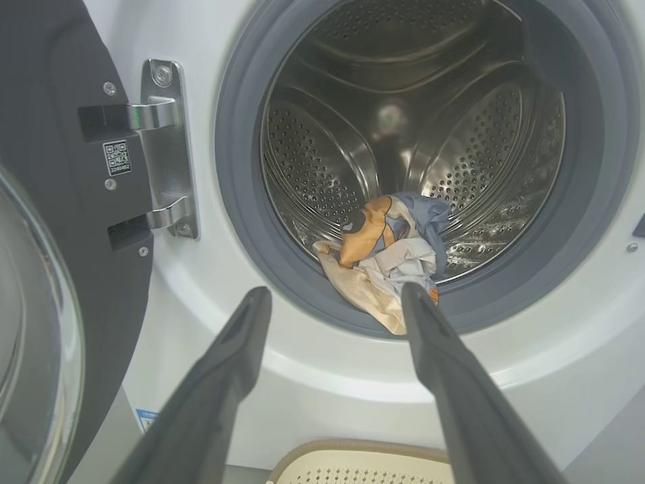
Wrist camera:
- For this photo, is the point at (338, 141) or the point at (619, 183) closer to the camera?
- The point at (619, 183).
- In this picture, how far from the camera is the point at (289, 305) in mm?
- Around 349 mm.
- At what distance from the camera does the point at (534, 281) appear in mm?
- Around 295 mm.
